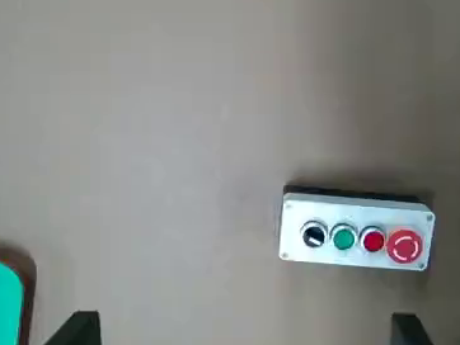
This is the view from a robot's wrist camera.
I need the approach-axis distance from the fingertips to the green button at (345,237). (in centimeters) Reply in plain English.
=> The remaining forward travel before the fingers are even with the green button at (345,237) is 38.1 cm.
How far sideways must you move the gripper to be aligned with the green button at (345,237) (centimeters)? Reply in plain English.
=> To line the gripper up with the green button at (345,237), it needs to move 7.8 cm right.
What is the lateral distance, with direction, from the gripper tips to the red button at (404,246) (centimeters)? Reply in plain English.
=> Relative to the jaws, the side-to-side position of the red button at (404,246) is 14.2 cm right.
In gripper-forward terms, how far away is the red button at (404,246) from the tips (centimeters)? Reply in plain English.
=> The gripper's remaining advance to be level with the red button at (404,246) is 37.4 cm.
